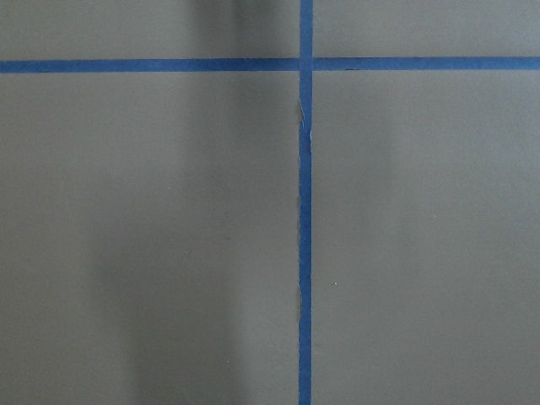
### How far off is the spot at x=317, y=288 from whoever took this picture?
The z-distance from the camera to the spot at x=317, y=288 is 0.32 metres.

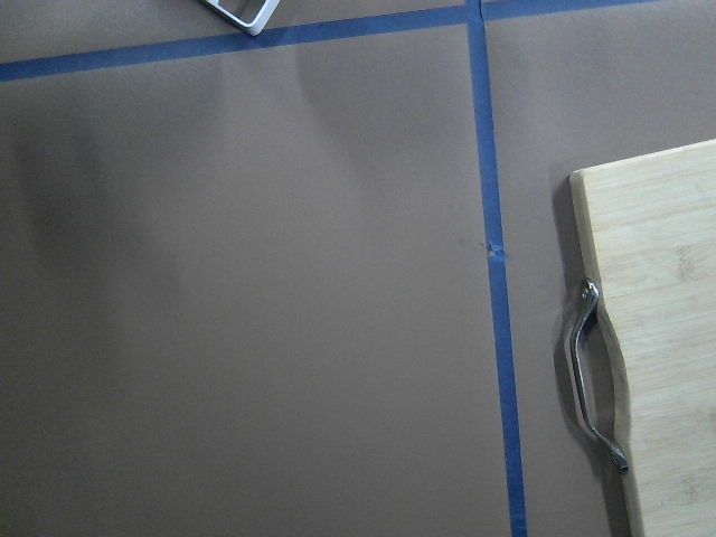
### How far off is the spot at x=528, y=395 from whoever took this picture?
The z-distance from the camera to the spot at x=528, y=395 is 0.31 metres.

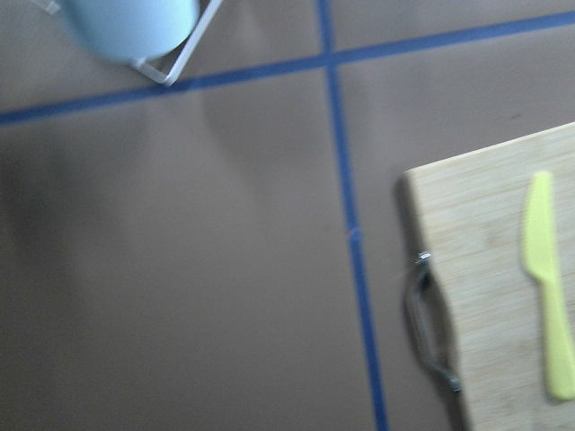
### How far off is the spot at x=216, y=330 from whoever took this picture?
The z-distance from the camera to the spot at x=216, y=330 is 0.33 metres.

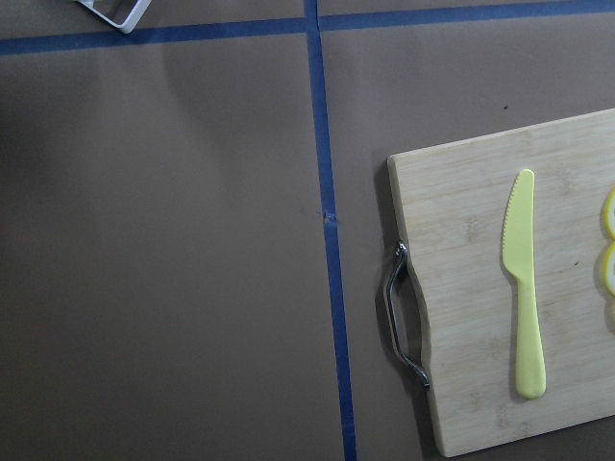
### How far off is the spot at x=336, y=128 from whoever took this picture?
The z-distance from the camera to the spot at x=336, y=128 is 0.32 metres.

